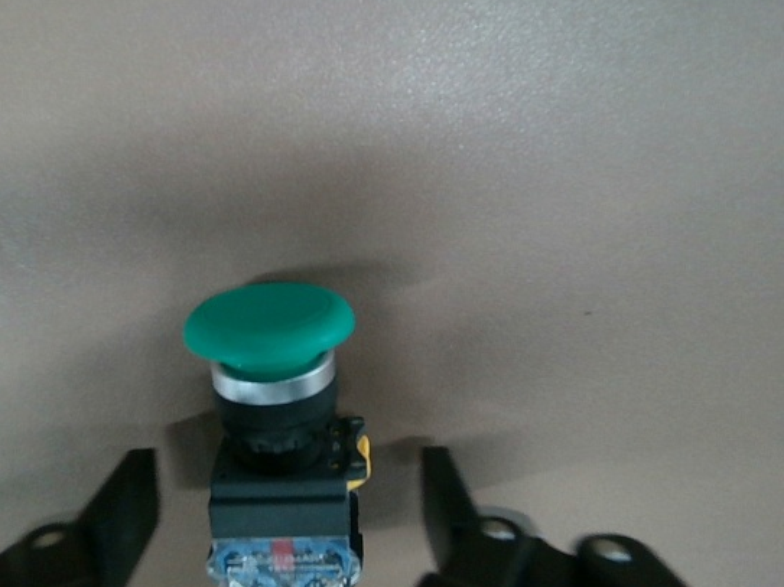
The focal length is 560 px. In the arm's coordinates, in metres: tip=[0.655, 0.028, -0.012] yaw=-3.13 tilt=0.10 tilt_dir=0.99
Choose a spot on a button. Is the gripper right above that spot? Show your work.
Button: pixel (270, 364)
Where the gripper would land: (288, 466)
Gap right in the picture ≈ 0.001 m
Gap up in the picture ≈ 0.046 m
Picture right, in the arm's axes = (cos(yaw), sin(yaw)) = (cos(-3.13), sin(-3.13)) = (-1.000, -0.012)
Picture up, in the arm's axes = (-sin(yaw), cos(yaw)) = (0.012, -1.000)
Move = gap right × picture right + gap up × picture up = 0.001 × (-1.000, -0.012) + 0.046 × (0.012, -1.000) = (0.000, -0.046) m
Goal = tip + move = (0.655, 0.028) + (0.000, -0.046) = (0.655, -0.018) m
Length of the move = √(0.000² + (-0.046)²) = 0.046 m
Lined up (within 0.02 m)? 0.046 ≥ 0.02, so no
